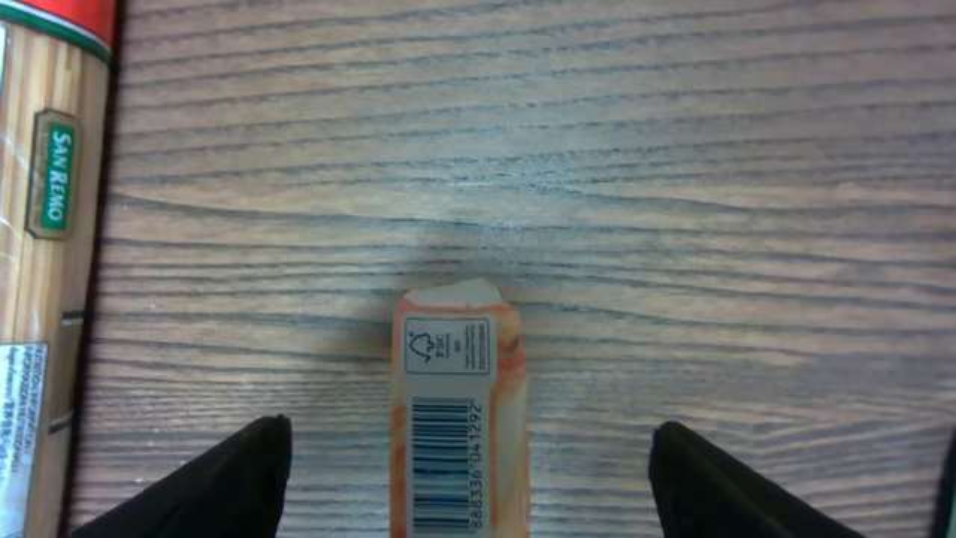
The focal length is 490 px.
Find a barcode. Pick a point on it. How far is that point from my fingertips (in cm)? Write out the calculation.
Where the fingertips would meet: at (472, 445), depth ≈ 9.5 cm
Barcode: at (442, 416), depth ≈ 9.1 cm
Ahead = object depth − fingertip depth = 9.1 − 9.5 = -0.4 cm
Right of the fingertips ≈ -0.6 cm
Down from the fingertips ≈ -0.7 cm
Straight-line distance = √(ahead² + right² + down²) = √((-0.4)² + (-0.6)² + (-0.7)²) = 1.0 cm
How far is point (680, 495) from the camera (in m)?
0.082
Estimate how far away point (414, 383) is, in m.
0.091
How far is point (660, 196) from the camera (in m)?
0.148
